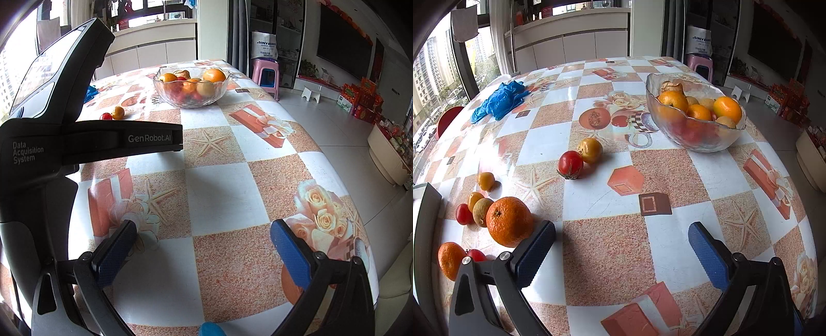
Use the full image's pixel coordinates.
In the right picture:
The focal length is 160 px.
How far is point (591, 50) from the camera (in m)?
1.081
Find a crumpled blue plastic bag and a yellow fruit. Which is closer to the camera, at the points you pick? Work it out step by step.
Crumpled blue plastic bag: at (499, 100), depth ≈ 21.5 cm
Yellow fruit: at (590, 149), depth ≈ 13.6 cm
Comparison: 13.6 < 21.5
Answer: yellow fruit
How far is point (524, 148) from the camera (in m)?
0.166
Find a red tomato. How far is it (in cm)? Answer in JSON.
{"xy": [571, 164], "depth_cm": 12.8}
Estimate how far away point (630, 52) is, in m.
1.091
